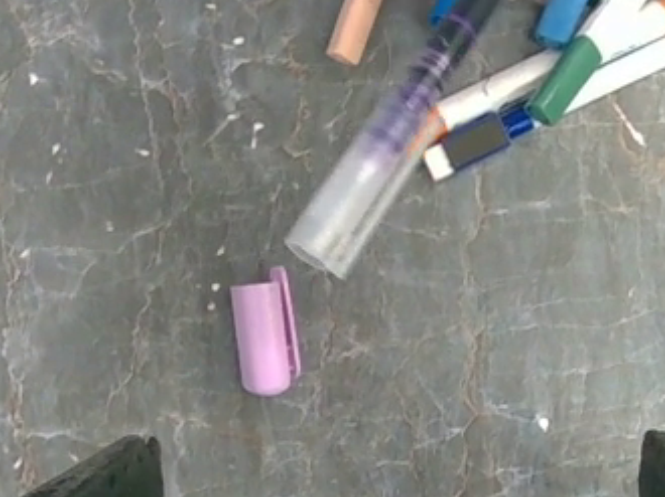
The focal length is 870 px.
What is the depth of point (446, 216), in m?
0.320
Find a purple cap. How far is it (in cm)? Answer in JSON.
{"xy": [260, 302], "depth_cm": 30.3}
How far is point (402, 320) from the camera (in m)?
0.324
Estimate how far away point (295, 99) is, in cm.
31.7
